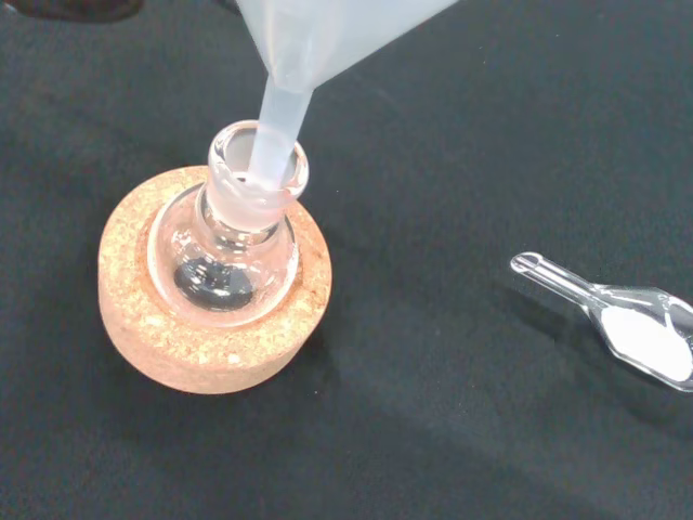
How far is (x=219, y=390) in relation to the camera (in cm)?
22.9

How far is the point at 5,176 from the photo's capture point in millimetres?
244

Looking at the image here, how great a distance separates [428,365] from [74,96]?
0.589 feet

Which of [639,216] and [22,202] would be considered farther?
[639,216]

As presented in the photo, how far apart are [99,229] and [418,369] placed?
13.4cm

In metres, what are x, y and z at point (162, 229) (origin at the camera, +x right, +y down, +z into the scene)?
(-0.061, -0.010, 0.217)

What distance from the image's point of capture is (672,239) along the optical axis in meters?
0.351

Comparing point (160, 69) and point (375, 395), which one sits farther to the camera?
point (160, 69)

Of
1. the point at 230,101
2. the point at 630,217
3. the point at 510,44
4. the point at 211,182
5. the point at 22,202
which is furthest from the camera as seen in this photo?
the point at 510,44

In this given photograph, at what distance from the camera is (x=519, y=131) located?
35.1 cm

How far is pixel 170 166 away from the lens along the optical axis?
27.0 centimetres

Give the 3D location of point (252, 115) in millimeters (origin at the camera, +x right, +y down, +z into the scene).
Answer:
(-43, -65, 296)

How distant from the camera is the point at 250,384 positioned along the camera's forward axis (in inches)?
9.16

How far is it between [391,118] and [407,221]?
0.193ft

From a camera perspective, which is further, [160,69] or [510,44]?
[510,44]

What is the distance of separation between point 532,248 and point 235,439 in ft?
0.550

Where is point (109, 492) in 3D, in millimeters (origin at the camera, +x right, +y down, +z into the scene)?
(-74, 72, 207)

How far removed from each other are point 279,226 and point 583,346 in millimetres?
162

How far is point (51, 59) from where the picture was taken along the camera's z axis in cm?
27.5

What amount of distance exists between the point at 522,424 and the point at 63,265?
0.609ft

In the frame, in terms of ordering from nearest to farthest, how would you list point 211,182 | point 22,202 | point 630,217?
point 211,182
point 22,202
point 630,217

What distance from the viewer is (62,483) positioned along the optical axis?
204 mm

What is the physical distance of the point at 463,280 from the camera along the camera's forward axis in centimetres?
29.3
